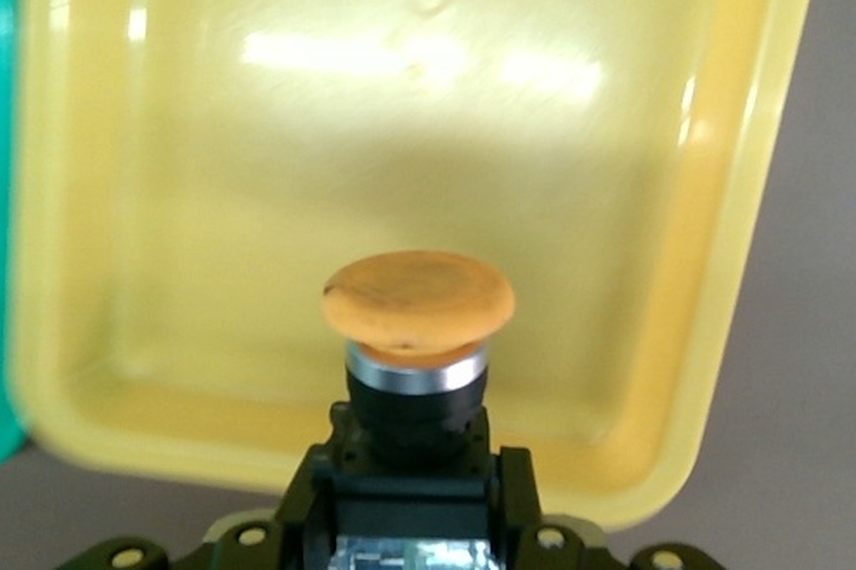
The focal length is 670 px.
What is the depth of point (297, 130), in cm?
26.2
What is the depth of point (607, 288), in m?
0.28
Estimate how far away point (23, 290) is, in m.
0.24
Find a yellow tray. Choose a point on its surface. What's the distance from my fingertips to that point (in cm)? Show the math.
Where the fingertips would meet: pixel (423, 488), depth ≈ 16.4 cm
Yellow tray: pixel (326, 45), depth ≈ 25.6 cm
Forward = object depth - fingertip depth = 25.6 - 16.4 = 9.2 cm
Right of the fingertips ≈ -4.3 cm
Down from the fingertips ≈ -13.6 cm
Total distance = √(forward² + right² + down²) = √(9.2² + (-4.3)² + (-13.6)²) = 17.0 cm
